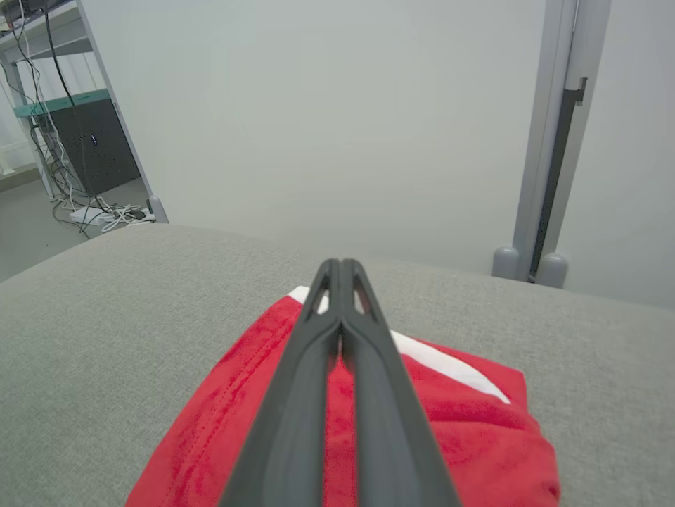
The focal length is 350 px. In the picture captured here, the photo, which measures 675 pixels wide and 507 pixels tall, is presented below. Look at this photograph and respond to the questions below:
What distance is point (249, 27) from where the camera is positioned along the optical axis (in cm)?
60.5

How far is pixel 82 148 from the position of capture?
1.806 meters

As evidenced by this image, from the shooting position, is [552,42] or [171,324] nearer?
[171,324]

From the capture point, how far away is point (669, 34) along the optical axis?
35.0 centimetres

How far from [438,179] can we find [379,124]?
0.448 feet

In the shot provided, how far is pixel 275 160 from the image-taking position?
73.1 cm

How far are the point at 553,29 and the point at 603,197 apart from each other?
0.232 metres

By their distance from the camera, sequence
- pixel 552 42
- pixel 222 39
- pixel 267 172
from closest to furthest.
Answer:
pixel 552 42
pixel 222 39
pixel 267 172

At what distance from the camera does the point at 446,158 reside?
546 mm

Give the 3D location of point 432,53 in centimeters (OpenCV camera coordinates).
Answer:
(13.6, -28.6, 48.1)

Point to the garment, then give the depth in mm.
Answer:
(487, 423), 147 mm

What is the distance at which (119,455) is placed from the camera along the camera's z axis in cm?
19.8

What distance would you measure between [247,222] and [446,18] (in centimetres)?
62.1

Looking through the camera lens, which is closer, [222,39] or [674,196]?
[674,196]

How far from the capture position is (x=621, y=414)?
184 millimetres

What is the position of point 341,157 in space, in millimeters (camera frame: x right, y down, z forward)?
(7, -181, 643)

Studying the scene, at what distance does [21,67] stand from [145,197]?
70.9 cm

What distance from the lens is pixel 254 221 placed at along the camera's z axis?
0.865m
